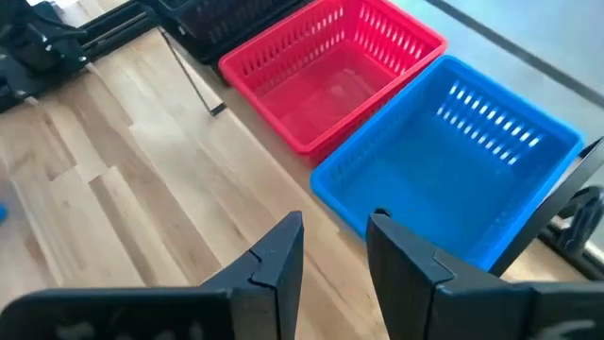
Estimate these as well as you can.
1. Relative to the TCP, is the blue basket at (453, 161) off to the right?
yep
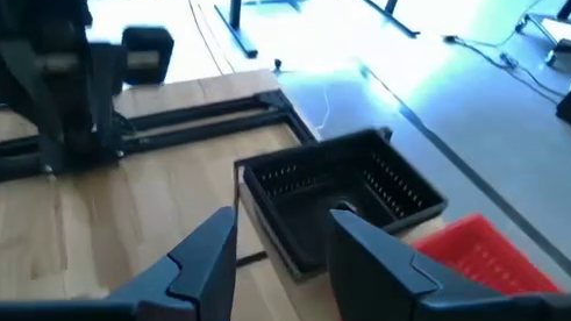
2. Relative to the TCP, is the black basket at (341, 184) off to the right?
yep
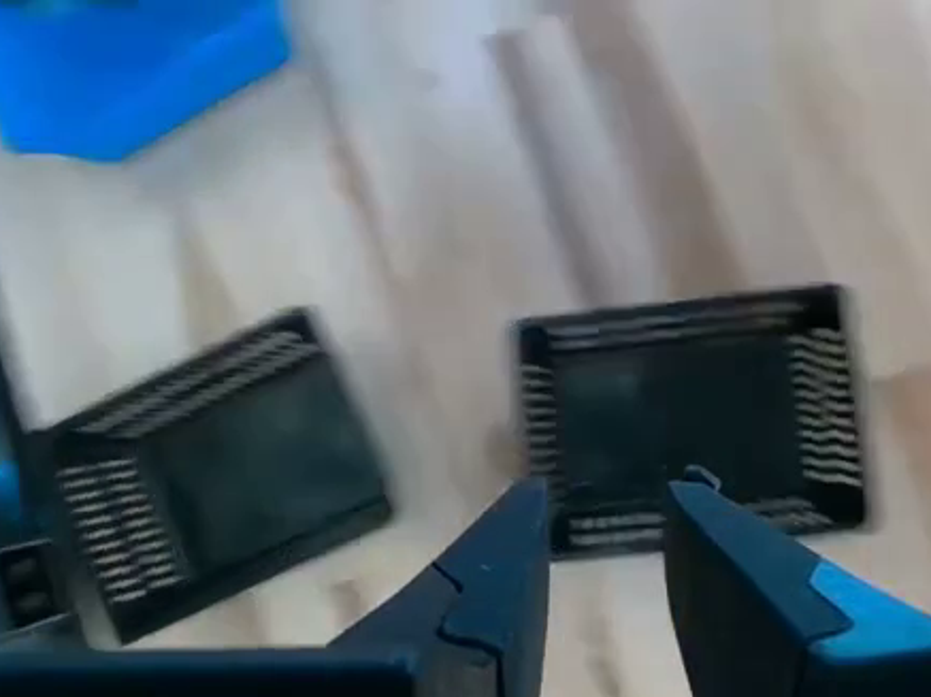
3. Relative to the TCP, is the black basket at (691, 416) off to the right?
yep
